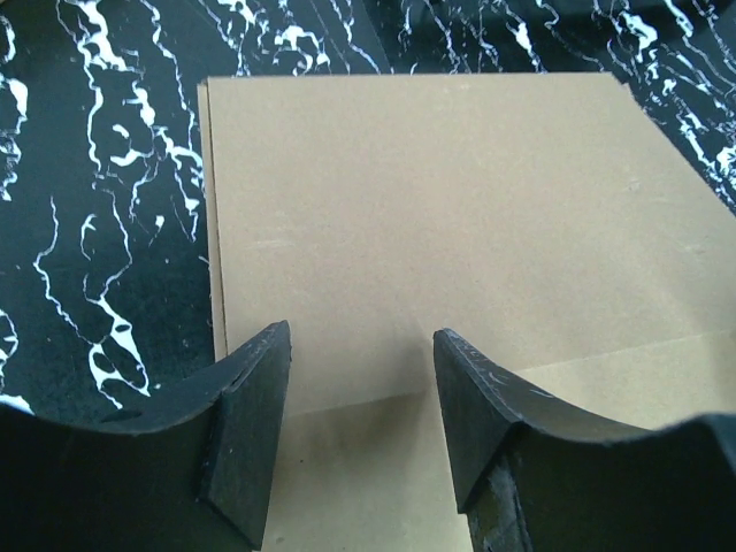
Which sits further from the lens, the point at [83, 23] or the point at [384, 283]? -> For the point at [384, 283] versus the point at [83, 23], the deeper object is the point at [83, 23].
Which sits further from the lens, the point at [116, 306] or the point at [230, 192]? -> For the point at [230, 192] versus the point at [116, 306], the deeper object is the point at [116, 306].
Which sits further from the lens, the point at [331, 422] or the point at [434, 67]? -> For the point at [434, 67] versus the point at [331, 422], the deeper object is the point at [434, 67].
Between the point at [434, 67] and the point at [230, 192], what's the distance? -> The distance separating the point at [434, 67] and the point at [230, 192] is roughly 22.5 centimeters.
